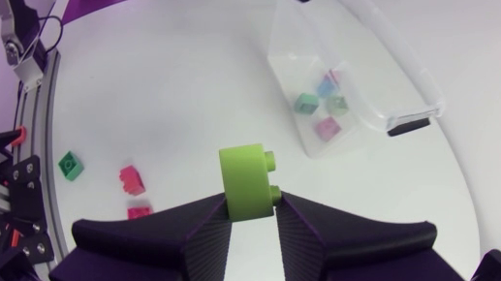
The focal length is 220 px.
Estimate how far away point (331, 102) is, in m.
0.247
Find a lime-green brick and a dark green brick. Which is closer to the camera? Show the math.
Lime-green brick: at (246, 180), depth: about 9.3 cm
Dark green brick: at (72, 165), depth: about 23.9 cm
Depths: 9.3 < 23.9
Closer to the camera: lime-green brick
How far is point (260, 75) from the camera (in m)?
0.401
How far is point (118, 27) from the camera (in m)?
0.394
